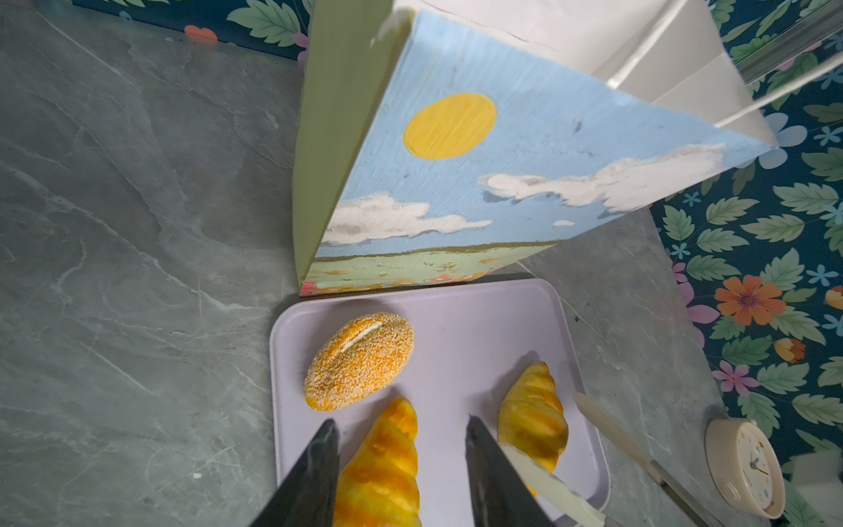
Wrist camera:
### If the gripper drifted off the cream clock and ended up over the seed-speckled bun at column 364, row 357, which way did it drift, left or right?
left

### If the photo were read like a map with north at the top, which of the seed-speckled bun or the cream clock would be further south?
the cream clock

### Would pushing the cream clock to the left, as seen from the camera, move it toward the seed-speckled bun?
yes

